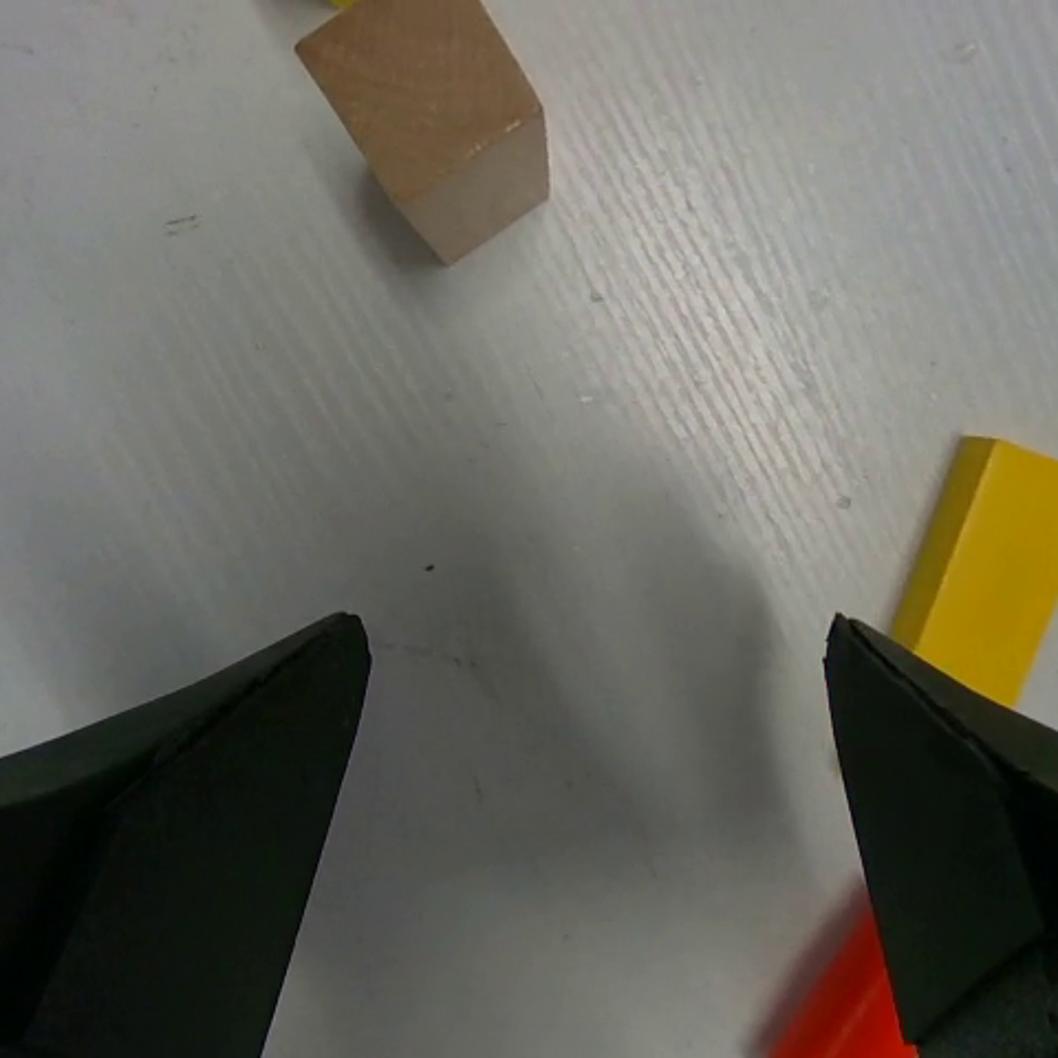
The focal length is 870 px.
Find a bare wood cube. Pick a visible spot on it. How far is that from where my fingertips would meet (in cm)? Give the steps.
Where the fingertips would meet: pixel (594, 638), depth ≈ 14.9 cm
Bare wood cube: pixel (428, 120), depth ≈ 11.5 cm
Ahead = object depth - fingertip depth = 11.5 - 14.9 = -3.4 cm
Right of the fingertips ≈ -2.1 cm
Down from the fingertips ≈ -7.3 cm
Distance = √(ahead² + right² + down²) = √((-3.4)² + (-2.1)² + (-7.3)²) = 8.3 cm
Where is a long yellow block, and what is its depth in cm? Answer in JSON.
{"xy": [1001, 569], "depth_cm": 16.9}
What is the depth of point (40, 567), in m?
0.168
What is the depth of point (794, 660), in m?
0.182
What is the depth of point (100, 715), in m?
0.173
